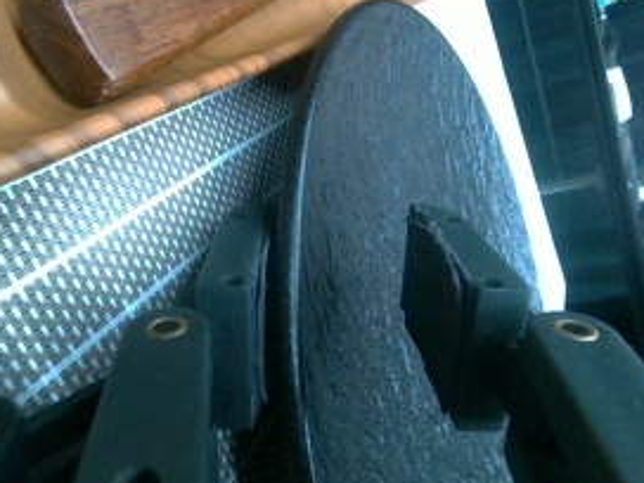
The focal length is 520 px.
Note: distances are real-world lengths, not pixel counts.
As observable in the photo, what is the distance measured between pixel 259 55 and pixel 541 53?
69.76 inches

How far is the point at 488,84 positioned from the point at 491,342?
0.311m

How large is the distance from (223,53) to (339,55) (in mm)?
24

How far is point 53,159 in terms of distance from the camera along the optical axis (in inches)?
2.38

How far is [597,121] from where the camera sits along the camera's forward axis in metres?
1.133

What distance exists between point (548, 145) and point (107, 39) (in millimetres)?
1798

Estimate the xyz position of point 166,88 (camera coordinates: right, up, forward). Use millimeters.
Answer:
(-24, 23, 77)

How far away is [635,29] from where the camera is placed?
57.09 inches

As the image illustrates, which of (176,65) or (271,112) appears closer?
(176,65)

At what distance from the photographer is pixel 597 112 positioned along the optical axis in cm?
112.6

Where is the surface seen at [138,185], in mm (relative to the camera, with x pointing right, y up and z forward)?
(-32, 10, 87)

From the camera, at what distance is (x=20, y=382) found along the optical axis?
65 mm

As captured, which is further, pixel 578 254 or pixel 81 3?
pixel 578 254

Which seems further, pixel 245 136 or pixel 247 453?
pixel 245 136

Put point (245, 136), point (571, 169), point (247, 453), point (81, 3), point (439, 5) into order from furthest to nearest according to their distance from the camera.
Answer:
1. point (571, 169)
2. point (439, 5)
3. point (245, 136)
4. point (247, 453)
5. point (81, 3)

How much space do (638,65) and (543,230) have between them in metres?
1.349

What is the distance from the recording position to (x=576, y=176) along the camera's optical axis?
65.23 inches

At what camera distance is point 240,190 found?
0.111 metres

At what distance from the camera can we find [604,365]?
0.063 metres

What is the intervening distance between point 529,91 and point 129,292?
5.902 ft

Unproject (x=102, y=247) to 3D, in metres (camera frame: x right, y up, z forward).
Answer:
(-0.035, -0.001, 0.080)

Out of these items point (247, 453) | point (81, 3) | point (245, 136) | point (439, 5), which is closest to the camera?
point (81, 3)

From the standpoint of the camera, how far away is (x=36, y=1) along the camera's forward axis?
65mm
